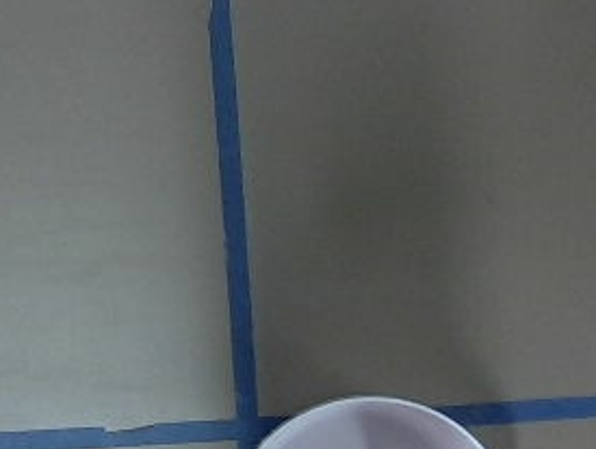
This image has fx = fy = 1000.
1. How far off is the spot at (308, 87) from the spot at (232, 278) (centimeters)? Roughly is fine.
The Euclidean distance from the spot at (232, 278) to the spot at (308, 87) measures 8 cm.
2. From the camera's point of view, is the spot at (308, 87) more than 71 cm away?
nope
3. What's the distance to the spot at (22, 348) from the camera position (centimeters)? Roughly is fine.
The z-distance from the camera to the spot at (22, 348) is 37 cm.
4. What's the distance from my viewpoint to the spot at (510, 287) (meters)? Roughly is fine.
Looking through the camera, the spot at (510, 287) is about 0.39 m away.
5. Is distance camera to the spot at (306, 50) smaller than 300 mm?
nope
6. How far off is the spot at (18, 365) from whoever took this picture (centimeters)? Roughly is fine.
The distance between the lens and the spot at (18, 365) is 37 cm.
